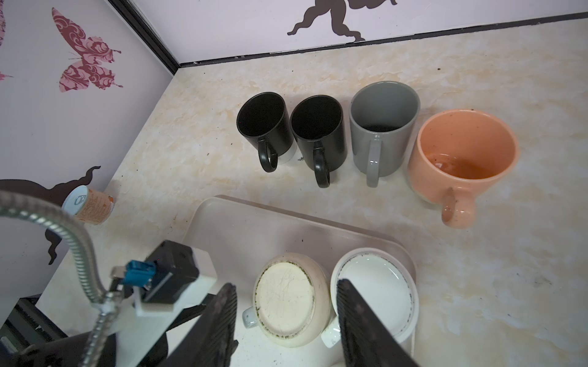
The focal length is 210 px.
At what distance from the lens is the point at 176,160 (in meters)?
0.514

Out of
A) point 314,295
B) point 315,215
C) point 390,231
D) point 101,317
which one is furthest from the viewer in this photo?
point 315,215

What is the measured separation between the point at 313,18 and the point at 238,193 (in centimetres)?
43.5

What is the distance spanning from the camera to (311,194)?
360 mm

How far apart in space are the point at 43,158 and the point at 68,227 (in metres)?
0.639

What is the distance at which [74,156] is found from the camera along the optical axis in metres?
0.550

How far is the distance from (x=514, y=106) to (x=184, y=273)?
18.87 inches

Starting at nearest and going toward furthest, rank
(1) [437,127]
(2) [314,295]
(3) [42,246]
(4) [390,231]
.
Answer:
(2) [314,295]
(1) [437,127]
(4) [390,231]
(3) [42,246]

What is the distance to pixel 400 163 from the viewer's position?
1.031 ft

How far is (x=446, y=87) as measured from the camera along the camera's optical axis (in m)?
0.361

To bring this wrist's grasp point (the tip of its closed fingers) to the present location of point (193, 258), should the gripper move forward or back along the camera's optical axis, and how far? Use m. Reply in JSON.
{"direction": "forward", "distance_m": 0.067}

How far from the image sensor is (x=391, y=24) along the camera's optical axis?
46.2 cm

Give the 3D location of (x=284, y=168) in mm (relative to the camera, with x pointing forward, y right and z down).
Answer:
(402, -2, -11)

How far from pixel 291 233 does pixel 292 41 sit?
19.11 inches

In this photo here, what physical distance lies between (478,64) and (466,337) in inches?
15.70

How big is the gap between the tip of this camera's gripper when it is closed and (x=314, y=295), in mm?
135

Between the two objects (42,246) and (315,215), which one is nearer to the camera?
(315,215)

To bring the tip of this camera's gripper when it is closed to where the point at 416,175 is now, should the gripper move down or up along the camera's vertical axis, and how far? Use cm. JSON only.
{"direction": "up", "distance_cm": 4.9}

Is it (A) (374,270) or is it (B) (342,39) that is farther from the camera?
(B) (342,39)

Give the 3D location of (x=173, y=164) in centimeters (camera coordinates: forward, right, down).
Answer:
(51.2, -27.7, -2.4)

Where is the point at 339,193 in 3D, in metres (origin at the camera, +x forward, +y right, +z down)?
(0.344, 0.091, 0.030)

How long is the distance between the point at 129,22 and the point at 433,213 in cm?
89.3

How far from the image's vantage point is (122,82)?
62.9 cm

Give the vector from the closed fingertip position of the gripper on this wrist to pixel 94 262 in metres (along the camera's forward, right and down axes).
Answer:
(0.016, -0.101, -0.006)

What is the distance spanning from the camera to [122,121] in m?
0.637

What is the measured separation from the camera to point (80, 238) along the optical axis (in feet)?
0.326

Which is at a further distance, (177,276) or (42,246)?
(42,246)
